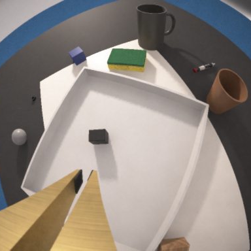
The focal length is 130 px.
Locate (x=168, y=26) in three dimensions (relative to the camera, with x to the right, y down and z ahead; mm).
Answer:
(156, -345, 364)

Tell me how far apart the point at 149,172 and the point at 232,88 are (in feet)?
0.81

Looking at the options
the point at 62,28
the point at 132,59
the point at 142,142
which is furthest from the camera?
the point at 62,28

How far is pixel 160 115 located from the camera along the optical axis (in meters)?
0.25

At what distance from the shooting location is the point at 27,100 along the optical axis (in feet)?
1.01

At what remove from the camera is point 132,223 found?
7.51 inches

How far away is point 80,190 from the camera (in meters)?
0.22

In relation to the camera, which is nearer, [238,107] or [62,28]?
[238,107]

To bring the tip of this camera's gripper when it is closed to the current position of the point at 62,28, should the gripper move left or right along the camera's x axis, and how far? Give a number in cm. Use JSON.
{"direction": "left", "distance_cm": 22.8}

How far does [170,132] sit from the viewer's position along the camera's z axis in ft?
0.79

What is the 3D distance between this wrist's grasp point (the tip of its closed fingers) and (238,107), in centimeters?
35.7

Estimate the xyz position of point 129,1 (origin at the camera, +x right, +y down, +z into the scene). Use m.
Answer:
(0.032, -0.626, 0.472)

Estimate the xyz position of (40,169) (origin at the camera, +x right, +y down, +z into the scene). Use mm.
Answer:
(-181, 95, 235)

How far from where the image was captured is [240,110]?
24.5 centimetres

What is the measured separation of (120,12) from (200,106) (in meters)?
0.50

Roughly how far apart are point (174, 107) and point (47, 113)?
286 mm

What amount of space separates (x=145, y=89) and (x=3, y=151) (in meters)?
0.41

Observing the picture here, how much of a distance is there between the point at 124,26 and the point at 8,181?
0.60 m

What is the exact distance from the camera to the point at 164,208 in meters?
0.20

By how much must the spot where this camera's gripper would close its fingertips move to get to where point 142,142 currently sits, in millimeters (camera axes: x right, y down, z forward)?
(66, -17, 122)

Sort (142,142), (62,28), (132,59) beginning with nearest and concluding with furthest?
(142,142), (132,59), (62,28)

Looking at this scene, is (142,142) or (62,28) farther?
(62,28)

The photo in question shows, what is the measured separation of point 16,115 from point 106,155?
29.9cm

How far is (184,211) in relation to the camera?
19.2 centimetres

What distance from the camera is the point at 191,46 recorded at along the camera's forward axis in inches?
12.65
